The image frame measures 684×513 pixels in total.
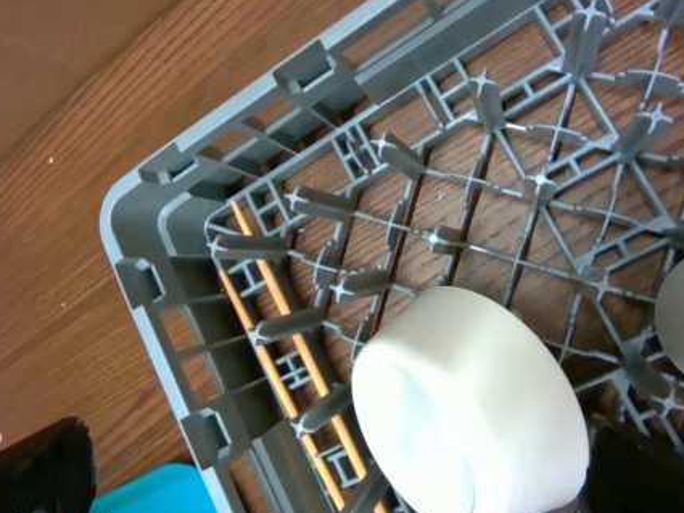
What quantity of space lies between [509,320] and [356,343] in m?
0.135

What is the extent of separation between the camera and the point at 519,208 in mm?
307

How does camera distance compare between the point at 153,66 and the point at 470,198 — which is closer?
the point at 470,198

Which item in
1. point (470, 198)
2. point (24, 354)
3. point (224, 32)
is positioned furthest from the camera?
point (24, 354)

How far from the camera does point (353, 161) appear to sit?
0.337 meters

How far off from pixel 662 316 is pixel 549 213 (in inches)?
3.12

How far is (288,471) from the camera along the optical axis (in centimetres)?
32.2

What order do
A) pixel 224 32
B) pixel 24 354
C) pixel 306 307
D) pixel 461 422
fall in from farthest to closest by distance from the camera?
pixel 24 354
pixel 224 32
pixel 306 307
pixel 461 422

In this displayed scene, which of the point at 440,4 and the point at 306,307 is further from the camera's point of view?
the point at 306,307

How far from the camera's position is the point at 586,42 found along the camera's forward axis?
0.249m

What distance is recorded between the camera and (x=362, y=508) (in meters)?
0.272

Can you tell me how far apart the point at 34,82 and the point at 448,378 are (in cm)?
39.1

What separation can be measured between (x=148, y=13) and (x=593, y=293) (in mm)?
369

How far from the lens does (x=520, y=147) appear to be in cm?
30.5

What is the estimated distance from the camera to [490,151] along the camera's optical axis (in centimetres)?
31.2

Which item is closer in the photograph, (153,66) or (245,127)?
(245,127)

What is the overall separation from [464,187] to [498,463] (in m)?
0.172

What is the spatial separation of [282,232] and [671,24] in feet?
0.823

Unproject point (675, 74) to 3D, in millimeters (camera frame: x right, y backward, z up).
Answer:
(179, -279, 98)

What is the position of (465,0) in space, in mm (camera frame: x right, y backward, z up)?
(63, -266, 131)

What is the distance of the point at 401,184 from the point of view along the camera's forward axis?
12.98 inches

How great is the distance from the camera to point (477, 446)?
0.204 m

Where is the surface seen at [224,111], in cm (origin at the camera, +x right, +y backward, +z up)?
(-6.0, -26.8, 7.4)
